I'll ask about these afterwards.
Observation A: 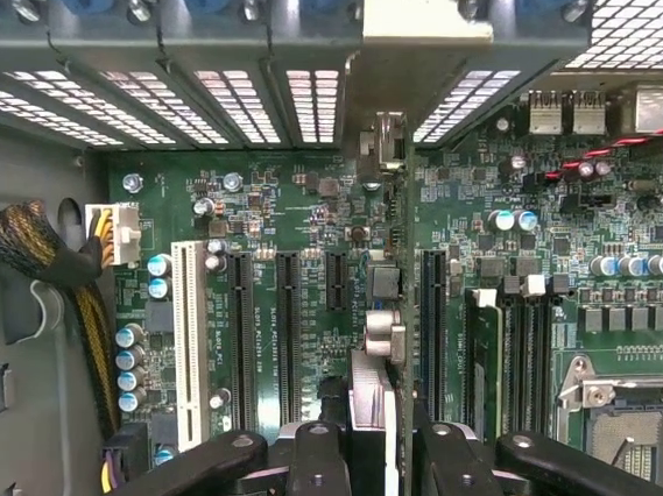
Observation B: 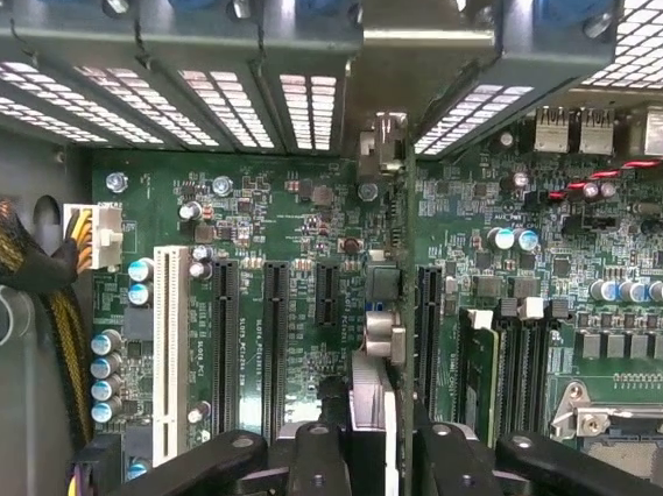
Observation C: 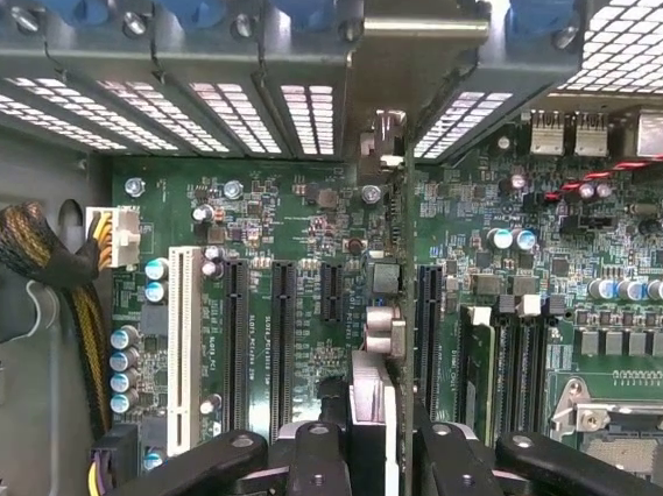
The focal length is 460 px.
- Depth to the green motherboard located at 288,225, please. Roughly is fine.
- 196 mm
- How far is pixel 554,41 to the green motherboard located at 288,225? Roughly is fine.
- 129 mm
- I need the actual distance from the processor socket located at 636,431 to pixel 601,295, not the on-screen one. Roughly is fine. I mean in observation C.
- 64 mm
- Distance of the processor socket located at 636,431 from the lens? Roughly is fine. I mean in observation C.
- 193 mm
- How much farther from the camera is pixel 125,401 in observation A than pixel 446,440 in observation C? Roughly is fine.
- 86 mm
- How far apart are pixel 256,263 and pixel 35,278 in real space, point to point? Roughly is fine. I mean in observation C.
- 83 mm
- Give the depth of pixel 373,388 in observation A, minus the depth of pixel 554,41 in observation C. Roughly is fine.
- 37 mm
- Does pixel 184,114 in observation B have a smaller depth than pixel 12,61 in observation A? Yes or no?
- no
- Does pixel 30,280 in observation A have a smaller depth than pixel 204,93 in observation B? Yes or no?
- no
